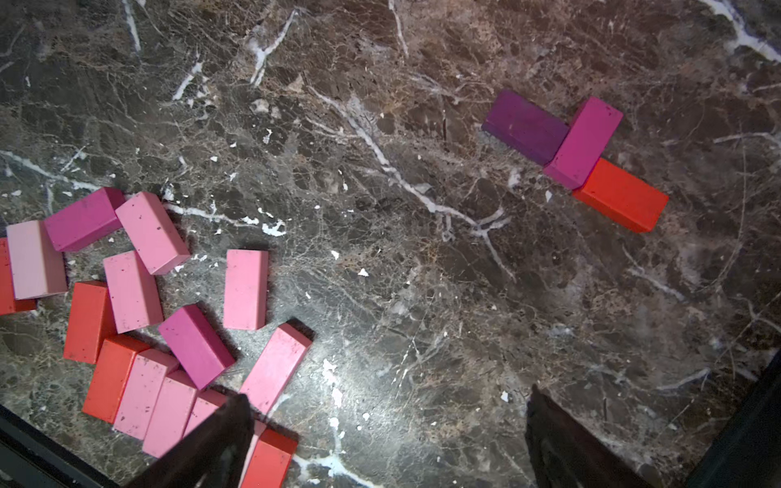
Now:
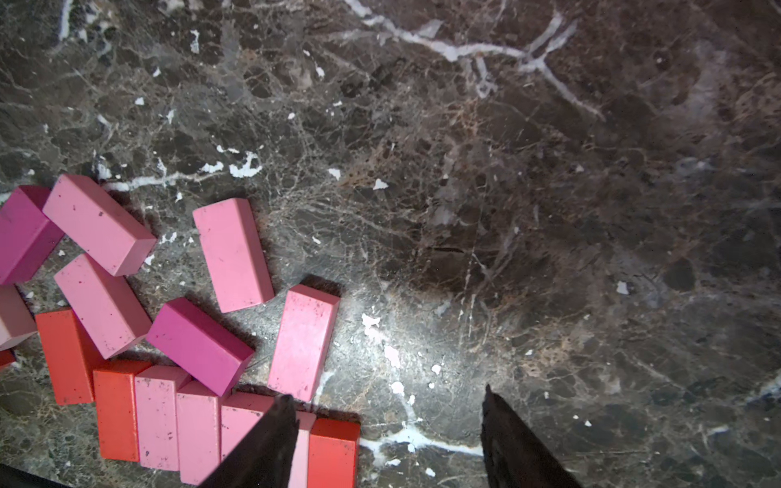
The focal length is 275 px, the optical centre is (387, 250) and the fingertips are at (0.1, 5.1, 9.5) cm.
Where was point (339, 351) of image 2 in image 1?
[299, 381]
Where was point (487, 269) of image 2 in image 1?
[420, 355]
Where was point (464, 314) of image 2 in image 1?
[396, 381]
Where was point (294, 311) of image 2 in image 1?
[277, 343]
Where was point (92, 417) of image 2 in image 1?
[82, 374]
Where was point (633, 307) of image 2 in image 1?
[509, 412]
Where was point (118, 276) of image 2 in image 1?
[153, 274]
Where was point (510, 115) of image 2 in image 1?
[459, 258]
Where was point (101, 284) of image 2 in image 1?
[138, 277]
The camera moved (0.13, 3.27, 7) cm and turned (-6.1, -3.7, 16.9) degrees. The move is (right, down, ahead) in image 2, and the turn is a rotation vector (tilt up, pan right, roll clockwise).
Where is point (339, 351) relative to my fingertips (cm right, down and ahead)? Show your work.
Match in image 1: (299, 381)
Lens distortion: small, but non-square pixels can throw off triangulation
Depth by eye ~ 17.9 cm
Right of the camera ~ -3.1 cm
Down from the camera ~ 6.2 cm
Offset = (right, down, depth) - fingertips = (-3.1, 6.2, 17.9) - (0.1, 5.1, 9.5) = (-3.2, 1.1, 8.4) cm
Between the fingers? no
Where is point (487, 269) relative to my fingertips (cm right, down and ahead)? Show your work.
Match in image 1: (420, 355)
Lens distortion: small, but non-square pixels can throw off triangulation
Depth by eye ~ 16.3 cm
Right of the camera = (x - centre x) * depth / focal length = (487 - 387) * 16.3 / 275 = 5.9 cm
Down from the camera = (y - centre y) * depth / focal length = (269 - 250) * 16.3 / 275 = 1.1 cm
Offset = (right, down, depth) - fingertips = (5.9, 1.1, 16.3) - (0.1, 5.1, 9.5) = (5.8, -4.0, 6.8) cm
Between the fingers? no
